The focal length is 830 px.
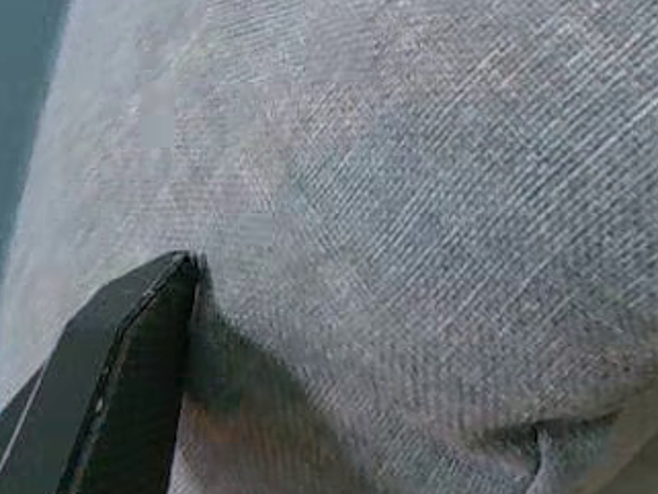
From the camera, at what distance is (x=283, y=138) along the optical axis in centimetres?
10.0

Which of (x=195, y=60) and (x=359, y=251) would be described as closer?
(x=359, y=251)

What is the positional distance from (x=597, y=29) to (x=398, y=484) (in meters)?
0.056

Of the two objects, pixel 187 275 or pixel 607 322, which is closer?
pixel 607 322

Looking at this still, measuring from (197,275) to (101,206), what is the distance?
0.034 metres

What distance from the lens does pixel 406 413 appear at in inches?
3.62

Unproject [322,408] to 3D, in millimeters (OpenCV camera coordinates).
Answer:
(-1, 19, 99)

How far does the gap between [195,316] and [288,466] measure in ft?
0.073

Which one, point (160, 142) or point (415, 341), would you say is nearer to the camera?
point (415, 341)

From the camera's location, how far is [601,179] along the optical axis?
0.240 ft

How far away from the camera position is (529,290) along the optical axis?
0.079m

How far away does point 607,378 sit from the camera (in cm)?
8.2

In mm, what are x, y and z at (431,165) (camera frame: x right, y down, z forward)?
(10, -8, 83)

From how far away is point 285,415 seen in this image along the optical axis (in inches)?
4.04

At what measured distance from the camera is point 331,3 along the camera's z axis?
0.099m

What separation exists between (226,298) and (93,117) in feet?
0.200

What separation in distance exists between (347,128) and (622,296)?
0.112 ft

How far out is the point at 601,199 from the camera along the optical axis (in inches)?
2.89

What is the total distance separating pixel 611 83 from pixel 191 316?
6.2cm

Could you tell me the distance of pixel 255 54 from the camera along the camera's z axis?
11.0 cm

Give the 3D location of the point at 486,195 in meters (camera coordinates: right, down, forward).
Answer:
(0.015, -0.005, 0.079)
